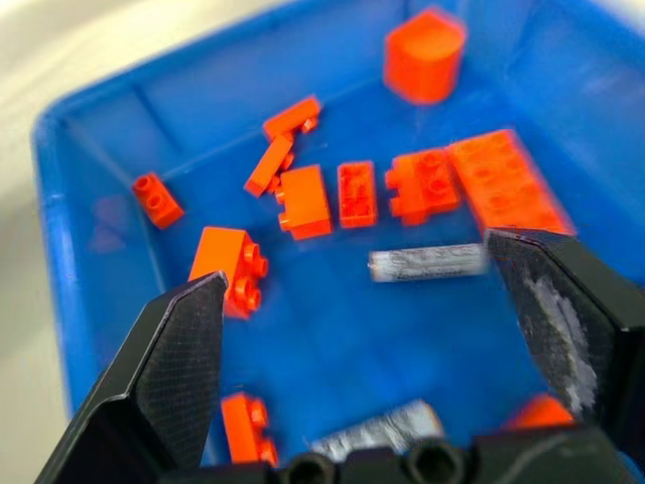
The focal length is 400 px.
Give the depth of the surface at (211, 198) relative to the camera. 207 mm
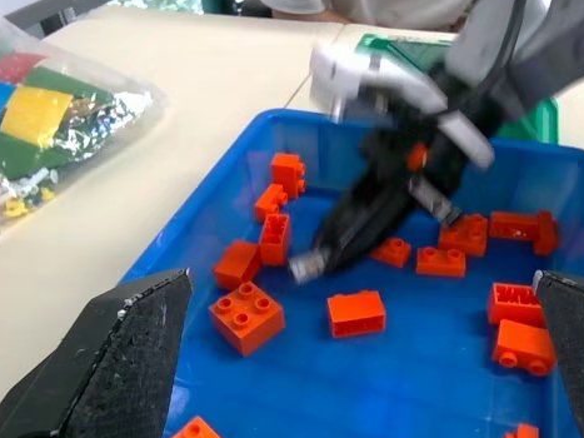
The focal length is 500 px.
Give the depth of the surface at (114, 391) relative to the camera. 67 mm
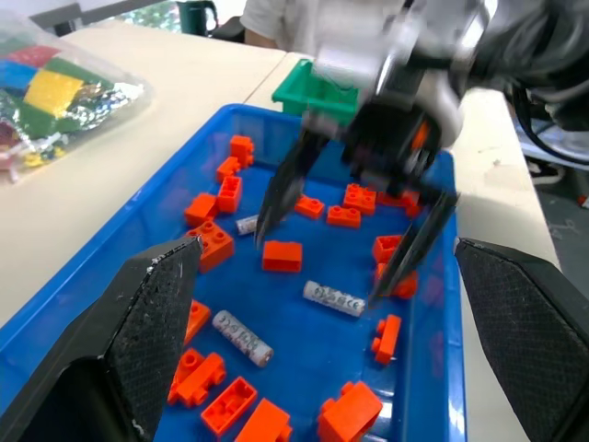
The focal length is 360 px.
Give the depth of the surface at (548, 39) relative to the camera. 196 mm
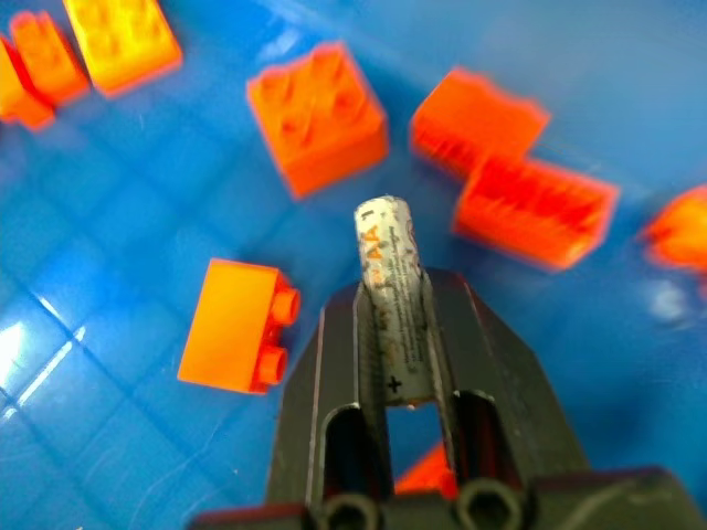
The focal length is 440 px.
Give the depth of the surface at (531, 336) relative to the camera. 116 mm
